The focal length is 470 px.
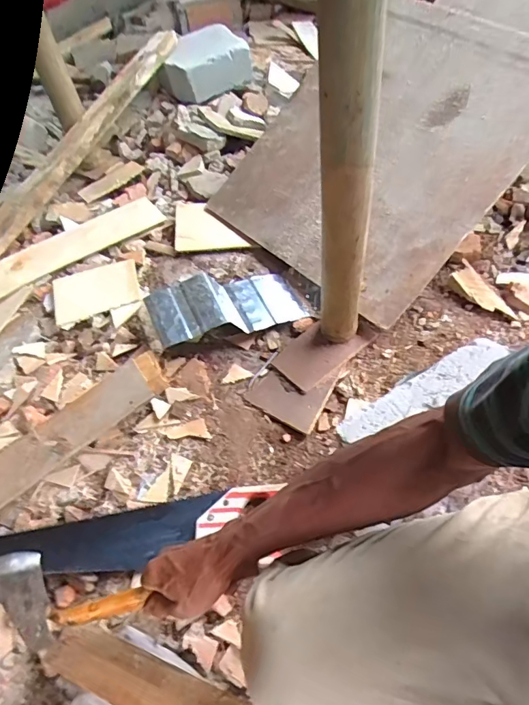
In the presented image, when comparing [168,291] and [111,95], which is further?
[111,95]

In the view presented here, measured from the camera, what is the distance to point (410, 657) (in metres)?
0.352

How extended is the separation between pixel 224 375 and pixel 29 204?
2.049 feet

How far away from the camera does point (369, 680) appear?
0.351 metres

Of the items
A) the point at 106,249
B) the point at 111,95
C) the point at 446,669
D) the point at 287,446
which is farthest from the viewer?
the point at 111,95

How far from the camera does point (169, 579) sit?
1.525ft

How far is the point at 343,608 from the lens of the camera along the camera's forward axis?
1.198 feet

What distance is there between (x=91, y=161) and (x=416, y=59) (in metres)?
0.830

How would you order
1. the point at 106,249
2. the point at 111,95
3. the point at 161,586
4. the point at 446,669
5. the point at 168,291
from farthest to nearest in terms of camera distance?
1. the point at 111,95
2. the point at 106,249
3. the point at 168,291
4. the point at 161,586
5. the point at 446,669

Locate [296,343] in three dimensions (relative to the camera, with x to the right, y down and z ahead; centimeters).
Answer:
(5.8, -1.6, 85.8)

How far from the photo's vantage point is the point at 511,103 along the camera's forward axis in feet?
2.714

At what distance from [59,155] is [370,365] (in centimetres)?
82.3

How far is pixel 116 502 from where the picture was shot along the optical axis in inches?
28.40

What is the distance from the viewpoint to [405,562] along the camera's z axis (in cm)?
38.3

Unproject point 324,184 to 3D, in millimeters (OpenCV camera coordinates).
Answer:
(77, -214, 592)

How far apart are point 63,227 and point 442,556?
1.051 m

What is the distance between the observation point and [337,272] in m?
0.731

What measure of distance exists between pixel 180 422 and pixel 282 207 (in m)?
0.496

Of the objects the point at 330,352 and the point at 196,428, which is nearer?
the point at 196,428

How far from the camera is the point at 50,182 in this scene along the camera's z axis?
3.450 ft

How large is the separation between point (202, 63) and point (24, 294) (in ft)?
2.555

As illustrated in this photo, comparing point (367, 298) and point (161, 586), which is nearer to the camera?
point (161, 586)

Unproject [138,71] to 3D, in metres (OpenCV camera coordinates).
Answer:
(-0.325, -0.723, 1.197)
